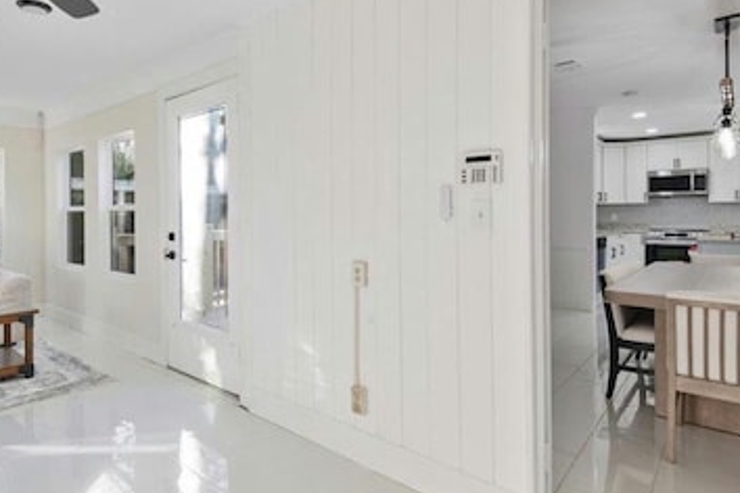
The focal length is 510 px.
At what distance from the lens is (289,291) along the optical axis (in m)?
3.05

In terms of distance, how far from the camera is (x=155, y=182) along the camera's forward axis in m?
4.07

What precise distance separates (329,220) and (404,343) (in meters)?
0.77

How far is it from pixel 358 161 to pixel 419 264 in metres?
0.62

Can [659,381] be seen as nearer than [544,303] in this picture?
No

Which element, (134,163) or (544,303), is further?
(134,163)

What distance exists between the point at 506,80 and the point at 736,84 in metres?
4.50

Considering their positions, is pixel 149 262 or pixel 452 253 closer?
pixel 452 253

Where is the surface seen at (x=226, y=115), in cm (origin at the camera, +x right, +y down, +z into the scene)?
(-104, -93, 345)

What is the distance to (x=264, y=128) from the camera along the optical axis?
3098 mm

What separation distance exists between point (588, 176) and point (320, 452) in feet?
16.6

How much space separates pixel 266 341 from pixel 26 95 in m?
3.97

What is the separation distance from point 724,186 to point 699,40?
16.0 ft

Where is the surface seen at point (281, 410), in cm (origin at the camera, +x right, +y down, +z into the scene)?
(-57, 98, 311)

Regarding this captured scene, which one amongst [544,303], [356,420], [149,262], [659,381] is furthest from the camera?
[149,262]

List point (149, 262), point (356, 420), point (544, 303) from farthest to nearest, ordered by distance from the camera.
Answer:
point (149, 262) → point (356, 420) → point (544, 303)

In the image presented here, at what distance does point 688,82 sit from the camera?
522 cm

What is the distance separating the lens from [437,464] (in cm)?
245

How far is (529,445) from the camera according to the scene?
220 cm

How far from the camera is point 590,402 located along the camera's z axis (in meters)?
3.77

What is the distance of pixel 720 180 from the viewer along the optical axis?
26.7 feet

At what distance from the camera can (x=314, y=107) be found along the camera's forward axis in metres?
2.83

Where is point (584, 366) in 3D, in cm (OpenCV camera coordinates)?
(166, 95, 458)
